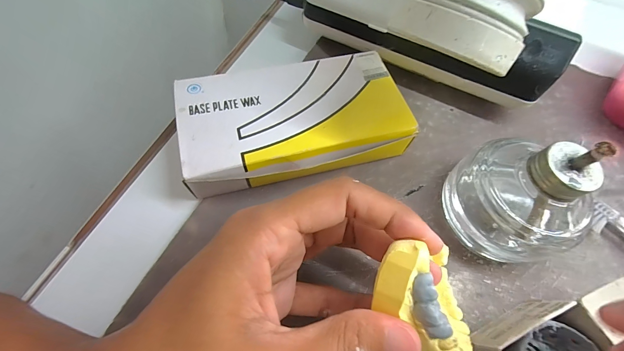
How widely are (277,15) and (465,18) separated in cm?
21.0

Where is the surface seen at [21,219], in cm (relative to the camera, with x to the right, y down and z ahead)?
(-33.9, 5.2, 34.0)

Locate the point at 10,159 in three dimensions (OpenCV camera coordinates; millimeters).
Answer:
(-290, -15, 280)

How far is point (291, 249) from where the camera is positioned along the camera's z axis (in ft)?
0.388

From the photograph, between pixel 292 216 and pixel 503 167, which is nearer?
pixel 292 216

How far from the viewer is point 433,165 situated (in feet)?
0.723

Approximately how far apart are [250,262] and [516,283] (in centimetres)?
17.7

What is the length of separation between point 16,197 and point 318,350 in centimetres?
39.1

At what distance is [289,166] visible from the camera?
186 millimetres

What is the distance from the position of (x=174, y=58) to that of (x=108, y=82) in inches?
4.60

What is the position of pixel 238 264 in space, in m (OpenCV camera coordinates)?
(-0.026, 0.031, 0.103)

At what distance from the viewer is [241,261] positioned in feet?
0.341

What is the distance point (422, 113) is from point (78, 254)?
0.262m

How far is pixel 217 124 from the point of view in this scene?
18.5 centimetres

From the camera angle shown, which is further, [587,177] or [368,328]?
[587,177]

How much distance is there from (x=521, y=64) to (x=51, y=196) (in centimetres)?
50.6

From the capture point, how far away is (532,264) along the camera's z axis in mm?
192

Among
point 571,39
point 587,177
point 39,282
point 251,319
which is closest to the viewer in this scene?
point 251,319

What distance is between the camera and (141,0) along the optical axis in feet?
1.158

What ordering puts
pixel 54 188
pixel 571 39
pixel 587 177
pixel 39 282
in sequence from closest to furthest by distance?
pixel 587 177 → pixel 39 282 → pixel 571 39 → pixel 54 188

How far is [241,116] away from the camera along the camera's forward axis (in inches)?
7.43

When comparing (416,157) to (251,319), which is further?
(416,157)

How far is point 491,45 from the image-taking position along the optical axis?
0.398ft
